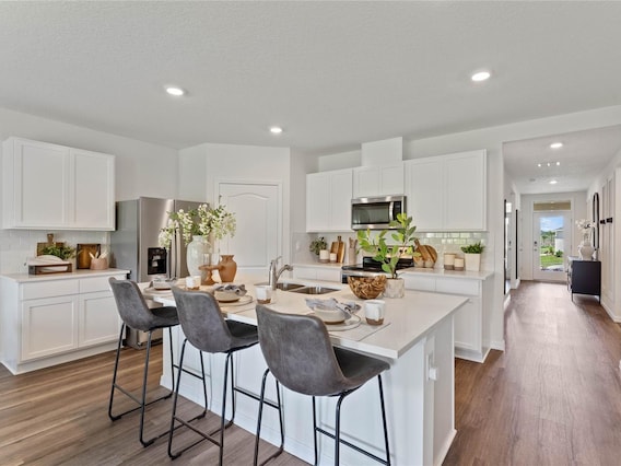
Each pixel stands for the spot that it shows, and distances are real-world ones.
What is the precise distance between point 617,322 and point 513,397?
3551 millimetres

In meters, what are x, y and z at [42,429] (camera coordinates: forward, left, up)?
(2.29, 1.79, -1.32)

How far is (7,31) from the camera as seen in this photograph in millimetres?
2054

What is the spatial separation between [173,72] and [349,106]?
1521mm

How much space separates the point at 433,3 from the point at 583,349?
398 cm

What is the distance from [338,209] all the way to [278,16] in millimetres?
2931

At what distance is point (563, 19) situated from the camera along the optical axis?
5.81 ft

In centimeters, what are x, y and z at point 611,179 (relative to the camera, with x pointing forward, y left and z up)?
(488, -463, 81)

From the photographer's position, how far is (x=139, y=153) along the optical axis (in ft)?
14.8

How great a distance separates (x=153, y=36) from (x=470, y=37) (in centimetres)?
194

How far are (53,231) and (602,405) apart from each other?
5.40 m

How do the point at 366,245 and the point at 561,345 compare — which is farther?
the point at 561,345

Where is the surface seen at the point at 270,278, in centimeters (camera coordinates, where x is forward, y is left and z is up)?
(225, 27, -31)

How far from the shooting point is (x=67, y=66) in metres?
2.46

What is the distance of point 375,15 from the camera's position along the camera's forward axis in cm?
181

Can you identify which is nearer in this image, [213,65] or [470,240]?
[213,65]

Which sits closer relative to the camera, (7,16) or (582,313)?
(7,16)

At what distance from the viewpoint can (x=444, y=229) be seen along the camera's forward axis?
3.74 metres

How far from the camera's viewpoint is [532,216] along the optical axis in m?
9.05

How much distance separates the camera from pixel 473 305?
3266 millimetres

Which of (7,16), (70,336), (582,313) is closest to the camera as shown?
(7,16)

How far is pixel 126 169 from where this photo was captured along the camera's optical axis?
439cm

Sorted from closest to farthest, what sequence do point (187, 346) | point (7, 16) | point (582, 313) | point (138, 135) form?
point (7, 16), point (187, 346), point (138, 135), point (582, 313)
